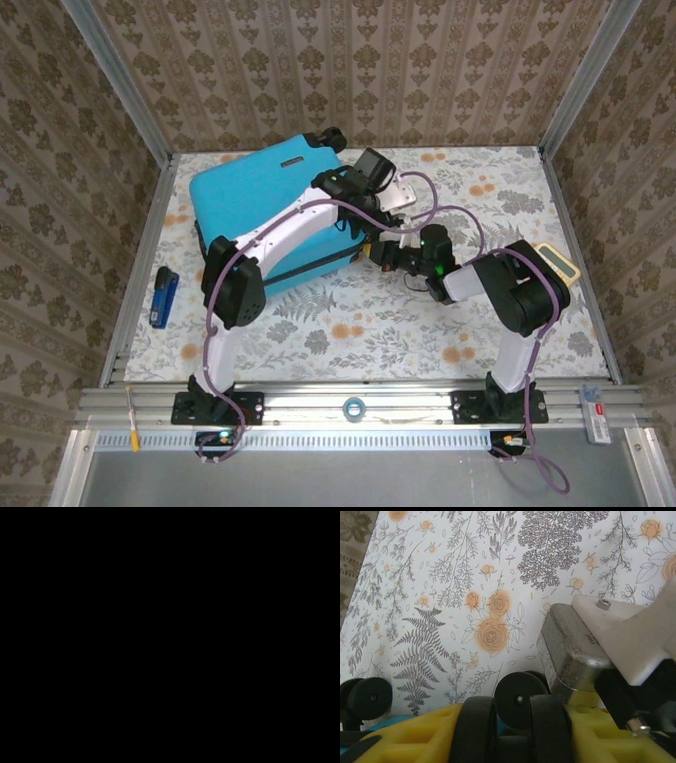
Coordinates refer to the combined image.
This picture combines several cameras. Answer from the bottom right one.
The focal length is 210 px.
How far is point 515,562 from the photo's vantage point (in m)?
0.26

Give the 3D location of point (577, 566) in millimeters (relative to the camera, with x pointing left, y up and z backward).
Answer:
(-80, 82, -238)

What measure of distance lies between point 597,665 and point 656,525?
0.24 metres

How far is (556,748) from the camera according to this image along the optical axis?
6.1cm

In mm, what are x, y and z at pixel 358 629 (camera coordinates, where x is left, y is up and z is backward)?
(252, 13, -338)

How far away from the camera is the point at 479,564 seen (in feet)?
0.91

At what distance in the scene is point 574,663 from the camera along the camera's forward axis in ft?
0.22

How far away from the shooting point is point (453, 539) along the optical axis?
0.29 metres

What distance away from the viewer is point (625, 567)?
8.76 inches

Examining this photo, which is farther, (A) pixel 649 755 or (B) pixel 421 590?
(B) pixel 421 590

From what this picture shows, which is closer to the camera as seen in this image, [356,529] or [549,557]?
[549,557]

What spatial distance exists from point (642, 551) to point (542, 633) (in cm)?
19.9

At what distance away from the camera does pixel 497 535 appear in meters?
0.27

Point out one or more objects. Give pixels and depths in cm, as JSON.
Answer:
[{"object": "black spinner wheel", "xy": [518, 697], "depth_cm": 20.3}]

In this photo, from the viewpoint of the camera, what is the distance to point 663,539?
21.4cm

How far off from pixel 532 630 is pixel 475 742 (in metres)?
0.19

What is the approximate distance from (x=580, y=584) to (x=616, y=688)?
199mm

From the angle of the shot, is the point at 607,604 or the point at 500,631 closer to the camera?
the point at 607,604
